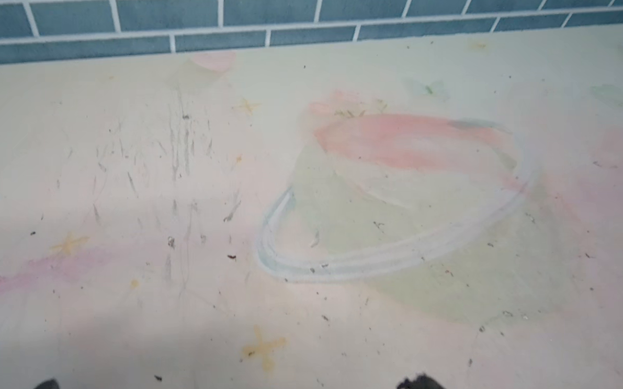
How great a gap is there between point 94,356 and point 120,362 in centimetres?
1.4

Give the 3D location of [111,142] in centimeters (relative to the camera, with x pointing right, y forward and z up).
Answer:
(-17.0, 27.0, 4.0)

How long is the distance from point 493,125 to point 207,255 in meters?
0.299

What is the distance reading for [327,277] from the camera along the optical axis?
0.227 metres

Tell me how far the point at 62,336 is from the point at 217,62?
306 mm

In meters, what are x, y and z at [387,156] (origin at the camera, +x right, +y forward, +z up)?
(0.060, 0.319, 0.029)

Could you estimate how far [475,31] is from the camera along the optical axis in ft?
1.860

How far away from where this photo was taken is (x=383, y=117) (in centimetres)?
35.8

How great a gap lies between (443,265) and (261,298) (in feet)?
0.398

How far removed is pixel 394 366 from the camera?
0.200 meters

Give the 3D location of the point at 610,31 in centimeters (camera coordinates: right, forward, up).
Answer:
(41.4, 61.4, 22.1)

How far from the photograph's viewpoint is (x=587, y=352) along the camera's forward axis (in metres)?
0.232

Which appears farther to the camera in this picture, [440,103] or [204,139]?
[440,103]

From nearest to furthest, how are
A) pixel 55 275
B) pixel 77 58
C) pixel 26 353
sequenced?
1. pixel 26 353
2. pixel 55 275
3. pixel 77 58

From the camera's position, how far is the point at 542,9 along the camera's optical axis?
587 millimetres

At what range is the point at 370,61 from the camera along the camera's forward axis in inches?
17.25

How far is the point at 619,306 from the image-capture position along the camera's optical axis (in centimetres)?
25.9

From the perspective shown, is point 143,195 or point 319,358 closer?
point 319,358

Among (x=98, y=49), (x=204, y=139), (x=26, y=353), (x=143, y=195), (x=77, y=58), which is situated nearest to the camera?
(x=26, y=353)

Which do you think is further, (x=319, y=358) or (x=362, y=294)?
(x=362, y=294)

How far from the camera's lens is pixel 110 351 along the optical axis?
16.8 centimetres

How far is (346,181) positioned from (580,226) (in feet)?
0.542

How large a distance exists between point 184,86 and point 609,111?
434 mm
